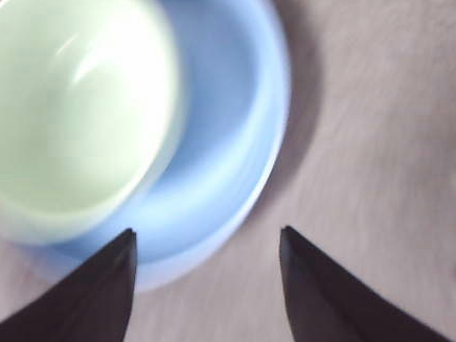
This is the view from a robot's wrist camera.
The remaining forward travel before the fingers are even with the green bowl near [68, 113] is 17.5 centimeters.
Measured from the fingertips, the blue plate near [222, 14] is 16.9 centimeters away.
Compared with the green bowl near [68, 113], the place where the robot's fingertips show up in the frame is lower.
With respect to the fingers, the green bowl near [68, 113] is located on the left.
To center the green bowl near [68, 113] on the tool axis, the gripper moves 8.7 centimeters left and 2.5 centimeters down.
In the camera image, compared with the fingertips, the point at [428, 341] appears lower.
